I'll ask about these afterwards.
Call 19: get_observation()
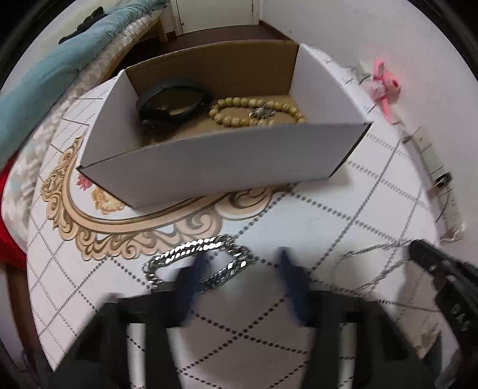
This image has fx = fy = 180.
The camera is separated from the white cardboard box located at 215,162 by 100 mm.
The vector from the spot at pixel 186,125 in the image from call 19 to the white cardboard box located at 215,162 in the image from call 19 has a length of 94 mm.
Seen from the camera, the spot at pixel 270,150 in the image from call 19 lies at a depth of 98 mm.
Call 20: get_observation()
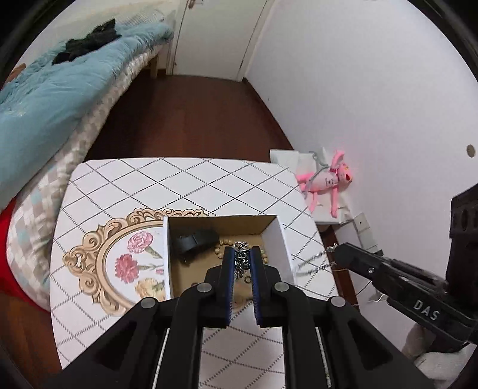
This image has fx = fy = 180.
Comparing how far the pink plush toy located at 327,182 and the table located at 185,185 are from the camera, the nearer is the table.
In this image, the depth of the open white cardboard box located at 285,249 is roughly 267 mm.
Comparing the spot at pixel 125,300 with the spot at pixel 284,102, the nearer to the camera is the spot at pixel 125,300.
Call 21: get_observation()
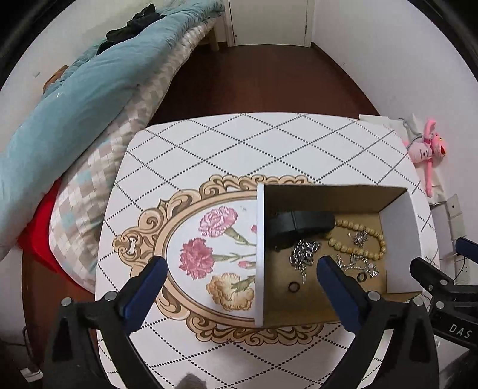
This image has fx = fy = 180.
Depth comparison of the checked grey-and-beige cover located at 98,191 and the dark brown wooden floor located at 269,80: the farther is the dark brown wooden floor.
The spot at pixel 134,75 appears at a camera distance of 304 mm.
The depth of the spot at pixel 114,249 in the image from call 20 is 245 mm.
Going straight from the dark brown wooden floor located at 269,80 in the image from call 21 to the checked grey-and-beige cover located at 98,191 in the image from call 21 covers 1236 mm.
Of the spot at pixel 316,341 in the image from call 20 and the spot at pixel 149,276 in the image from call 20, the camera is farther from the spot at pixel 149,276 in the image from call 20.
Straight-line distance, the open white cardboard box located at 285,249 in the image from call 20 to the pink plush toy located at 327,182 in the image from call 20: 654 mm.
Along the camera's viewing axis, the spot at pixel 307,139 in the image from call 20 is 1060 mm out.
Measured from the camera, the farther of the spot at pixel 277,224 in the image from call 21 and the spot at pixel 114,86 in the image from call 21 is the spot at pixel 114,86 in the image from call 21.
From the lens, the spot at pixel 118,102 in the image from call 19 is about 111 mm away.
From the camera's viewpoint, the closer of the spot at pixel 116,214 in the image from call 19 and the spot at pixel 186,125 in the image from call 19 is the spot at pixel 116,214 in the image from call 19.
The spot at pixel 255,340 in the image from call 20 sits 236 mm from the camera.
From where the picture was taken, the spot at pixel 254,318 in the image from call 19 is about 110 mm away.
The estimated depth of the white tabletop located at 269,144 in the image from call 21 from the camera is 263 mm.
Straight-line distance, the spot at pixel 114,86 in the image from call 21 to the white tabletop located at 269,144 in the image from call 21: 353 mm.
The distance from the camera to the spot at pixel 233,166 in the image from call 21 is 252 mm.
